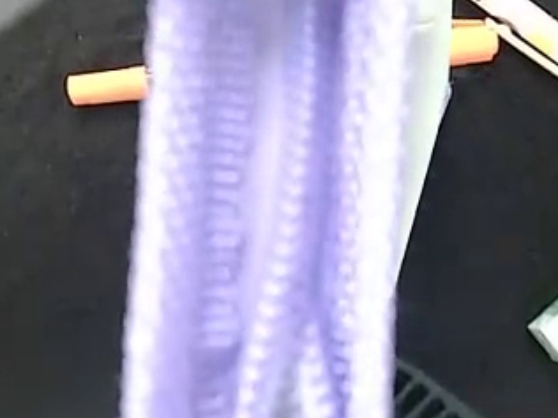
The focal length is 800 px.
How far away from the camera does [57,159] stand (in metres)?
0.281

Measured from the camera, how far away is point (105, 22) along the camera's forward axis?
0.281 metres

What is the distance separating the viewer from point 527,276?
10.78 inches

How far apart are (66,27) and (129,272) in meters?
0.084

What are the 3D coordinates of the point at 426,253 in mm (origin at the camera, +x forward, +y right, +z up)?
(275, 51, -15)

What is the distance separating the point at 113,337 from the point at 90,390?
0.064 feet

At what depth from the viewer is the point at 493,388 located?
0.893 ft

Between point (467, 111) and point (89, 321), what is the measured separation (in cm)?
14.9

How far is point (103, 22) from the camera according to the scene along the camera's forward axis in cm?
28.1

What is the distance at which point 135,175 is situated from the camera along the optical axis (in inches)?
11.12

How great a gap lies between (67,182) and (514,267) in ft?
0.513

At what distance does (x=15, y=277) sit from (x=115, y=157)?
5.3 centimetres

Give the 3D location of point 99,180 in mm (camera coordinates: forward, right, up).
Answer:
(281, -60, 9)

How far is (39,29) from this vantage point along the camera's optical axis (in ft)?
0.925

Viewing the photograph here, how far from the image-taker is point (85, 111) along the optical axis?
28.3 cm

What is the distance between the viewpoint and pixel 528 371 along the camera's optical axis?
0.272 m

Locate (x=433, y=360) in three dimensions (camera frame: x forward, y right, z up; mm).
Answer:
(274, 54, -53)
